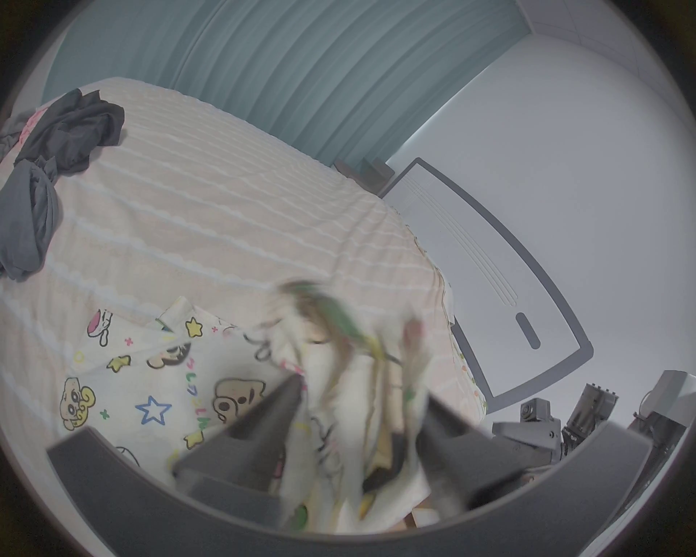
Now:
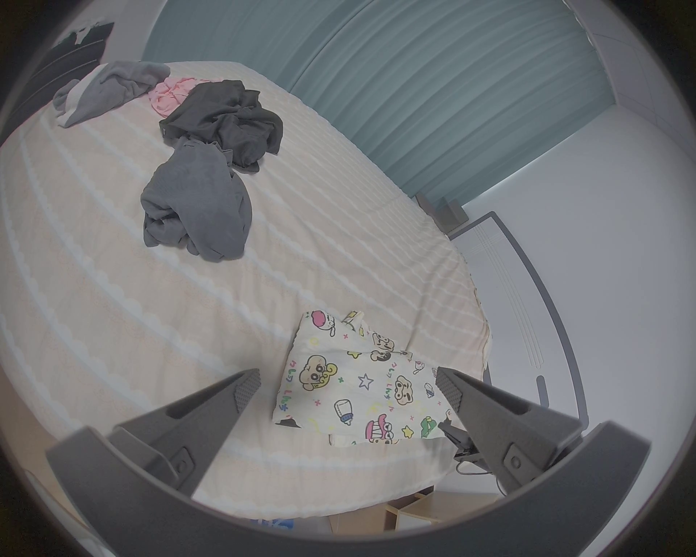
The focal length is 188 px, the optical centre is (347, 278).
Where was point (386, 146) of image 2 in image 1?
[288, 117]
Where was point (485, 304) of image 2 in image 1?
[433, 253]
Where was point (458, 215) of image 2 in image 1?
[383, 172]
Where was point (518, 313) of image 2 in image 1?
[471, 252]
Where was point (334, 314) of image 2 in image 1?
[148, 312]
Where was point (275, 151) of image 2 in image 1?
[116, 142]
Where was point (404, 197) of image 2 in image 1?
[313, 162]
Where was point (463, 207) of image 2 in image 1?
[387, 162]
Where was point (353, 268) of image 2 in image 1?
[198, 240]
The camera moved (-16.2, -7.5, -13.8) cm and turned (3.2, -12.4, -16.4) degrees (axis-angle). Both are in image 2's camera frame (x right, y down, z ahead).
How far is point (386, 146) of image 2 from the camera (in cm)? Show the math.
In image 1: (288, 117)
Lens distortion: too large to triangulate
Depth ≈ 124.6 cm
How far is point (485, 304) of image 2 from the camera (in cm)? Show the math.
In image 1: (433, 253)
Lens distortion: too large to triangulate
Depth ≈ 95.3 cm
